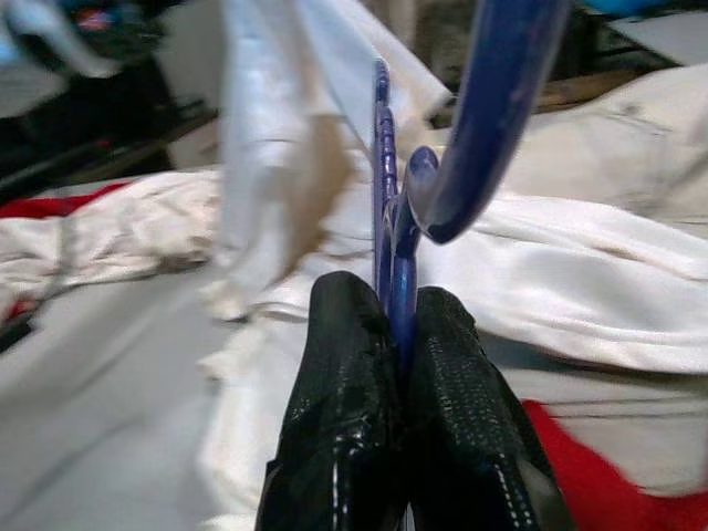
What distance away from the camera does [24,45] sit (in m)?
0.23

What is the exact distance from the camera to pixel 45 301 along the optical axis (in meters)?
0.54

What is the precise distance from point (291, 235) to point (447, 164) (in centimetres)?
26.3

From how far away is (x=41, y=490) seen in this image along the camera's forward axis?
284mm

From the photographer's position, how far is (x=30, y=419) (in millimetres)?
348

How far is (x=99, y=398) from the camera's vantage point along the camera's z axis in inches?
13.78

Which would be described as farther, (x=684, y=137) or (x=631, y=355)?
(x=684, y=137)

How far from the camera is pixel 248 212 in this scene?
0.32 meters

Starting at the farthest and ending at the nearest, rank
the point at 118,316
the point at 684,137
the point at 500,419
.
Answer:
the point at 118,316, the point at 684,137, the point at 500,419

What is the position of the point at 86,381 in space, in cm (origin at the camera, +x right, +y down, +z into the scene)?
(-23.0, 9.7, 37.4)

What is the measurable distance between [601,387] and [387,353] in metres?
0.13

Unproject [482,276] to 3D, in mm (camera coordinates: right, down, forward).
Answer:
(52, 4, 186)

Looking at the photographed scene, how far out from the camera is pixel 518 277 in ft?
0.59

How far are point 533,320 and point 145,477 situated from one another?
24.9 centimetres

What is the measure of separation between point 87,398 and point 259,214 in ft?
0.68

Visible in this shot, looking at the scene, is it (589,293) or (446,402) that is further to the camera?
(589,293)

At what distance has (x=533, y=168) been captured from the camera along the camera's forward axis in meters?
0.32
